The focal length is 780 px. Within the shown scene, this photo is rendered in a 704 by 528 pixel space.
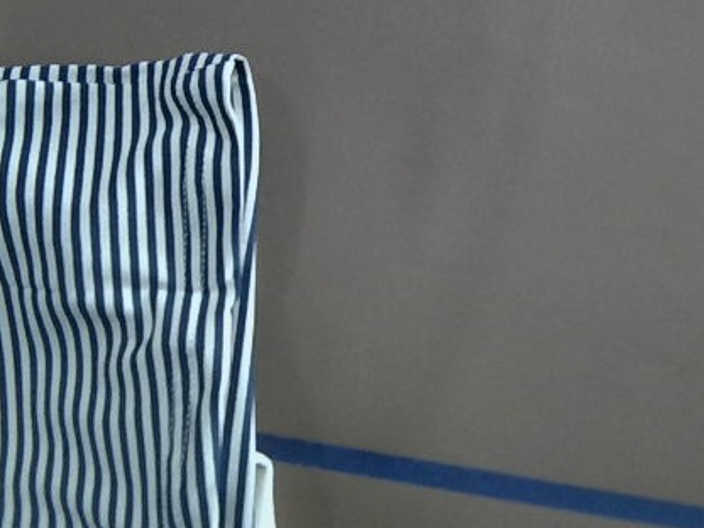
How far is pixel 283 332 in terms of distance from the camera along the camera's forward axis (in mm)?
284

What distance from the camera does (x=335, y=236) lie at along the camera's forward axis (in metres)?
0.28

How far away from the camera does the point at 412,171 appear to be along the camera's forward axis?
282mm

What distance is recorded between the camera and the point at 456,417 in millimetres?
288

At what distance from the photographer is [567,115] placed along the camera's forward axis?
282 millimetres

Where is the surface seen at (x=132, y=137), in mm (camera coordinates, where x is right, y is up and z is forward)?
(-77, 44, 270)

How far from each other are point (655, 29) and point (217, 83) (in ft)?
0.52

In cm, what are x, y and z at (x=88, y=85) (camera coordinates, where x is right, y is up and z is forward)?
(-9.3, 6.3, 27.0)

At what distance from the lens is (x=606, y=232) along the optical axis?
0.937 ft

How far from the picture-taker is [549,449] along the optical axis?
0.951ft

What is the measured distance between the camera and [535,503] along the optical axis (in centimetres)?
29.1

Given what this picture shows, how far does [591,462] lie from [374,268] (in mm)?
106

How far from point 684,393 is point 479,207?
100mm

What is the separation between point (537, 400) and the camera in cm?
28.9

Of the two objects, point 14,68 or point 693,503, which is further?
point 693,503

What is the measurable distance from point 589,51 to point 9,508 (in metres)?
0.26

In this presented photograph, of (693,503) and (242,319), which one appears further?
(693,503)

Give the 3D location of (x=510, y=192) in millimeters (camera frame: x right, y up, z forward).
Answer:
(57, 26, 284)

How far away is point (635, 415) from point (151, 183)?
0.19 meters

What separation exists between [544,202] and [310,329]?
9.6cm
